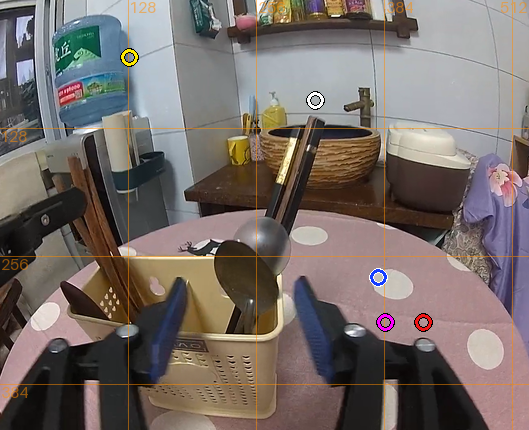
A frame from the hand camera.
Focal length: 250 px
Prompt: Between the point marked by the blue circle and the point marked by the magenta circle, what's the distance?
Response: ~9.4 cm

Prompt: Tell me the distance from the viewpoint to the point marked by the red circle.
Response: ~26.4 cm

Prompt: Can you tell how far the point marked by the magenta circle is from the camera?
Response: ~27.6 cm

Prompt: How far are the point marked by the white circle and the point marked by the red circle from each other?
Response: ~90.2 cm

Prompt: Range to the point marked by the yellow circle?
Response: ~67.8 cm

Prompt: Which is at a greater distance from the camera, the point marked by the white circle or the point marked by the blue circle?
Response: The point marked by the white circle

